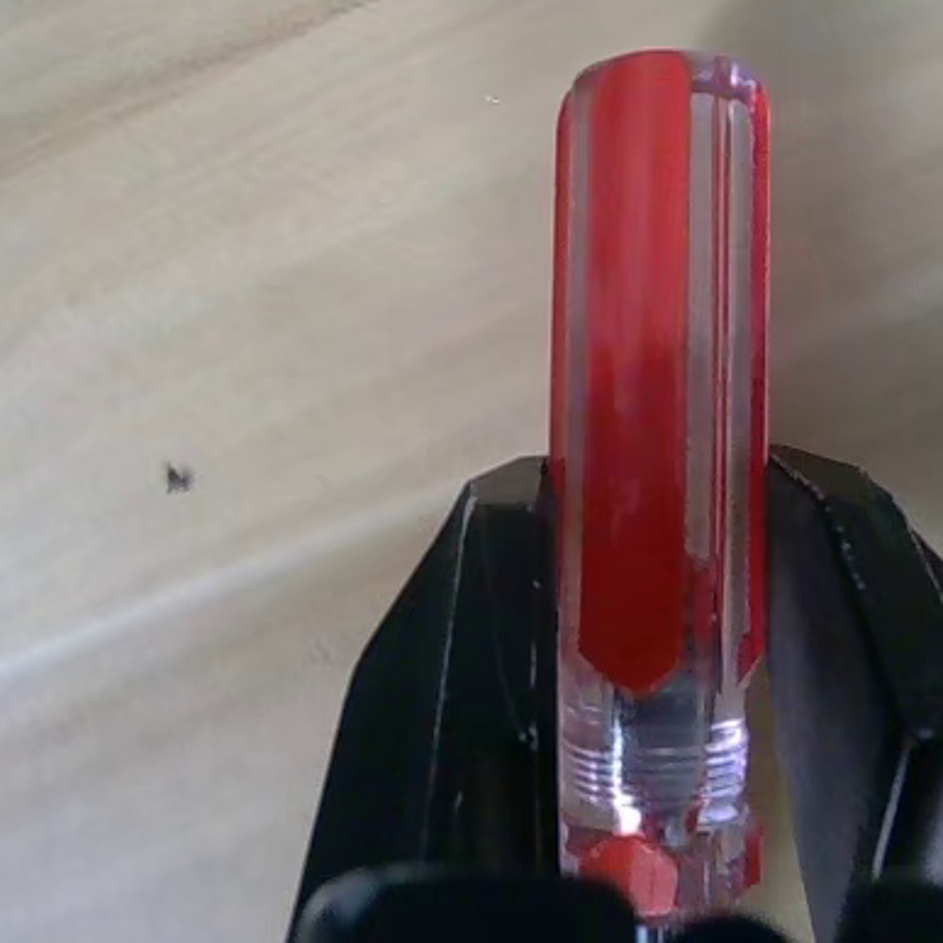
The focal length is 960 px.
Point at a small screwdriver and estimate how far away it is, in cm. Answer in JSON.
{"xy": [656, 459], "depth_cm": 9.3}
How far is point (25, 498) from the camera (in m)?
0.14
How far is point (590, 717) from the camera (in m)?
0.10
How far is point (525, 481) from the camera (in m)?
0.10
